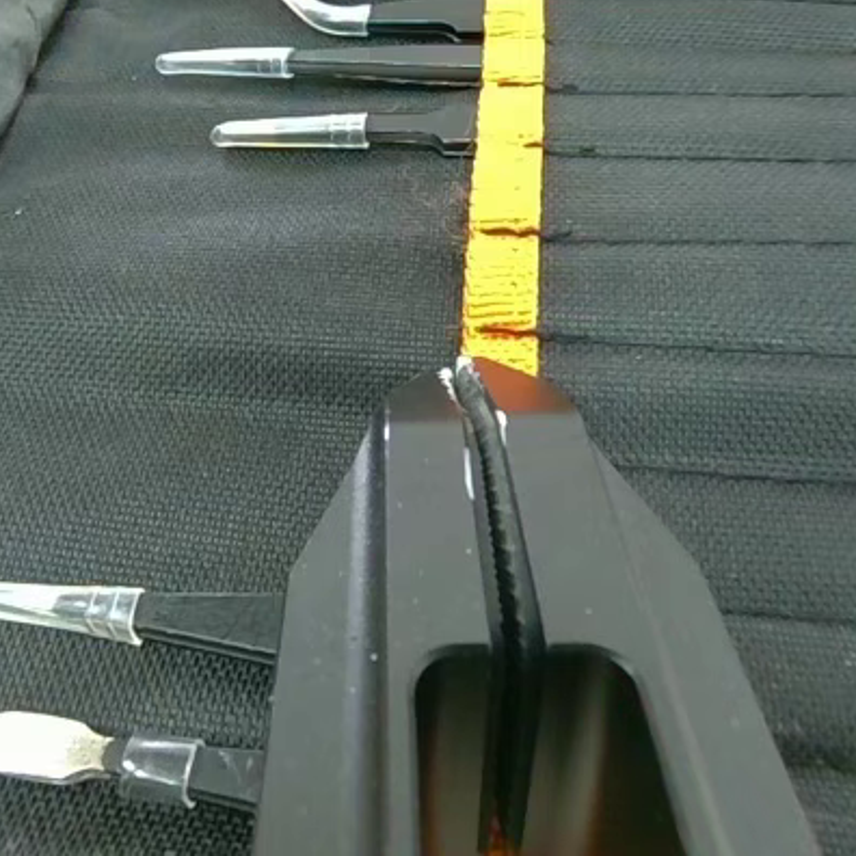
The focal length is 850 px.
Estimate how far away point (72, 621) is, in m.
0.10
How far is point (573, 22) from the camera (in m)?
0.15
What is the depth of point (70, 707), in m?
0.10
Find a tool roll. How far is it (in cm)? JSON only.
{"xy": [714, 223], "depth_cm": 12.3}
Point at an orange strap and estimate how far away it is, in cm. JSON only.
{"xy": [498, 273], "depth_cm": 12.1}
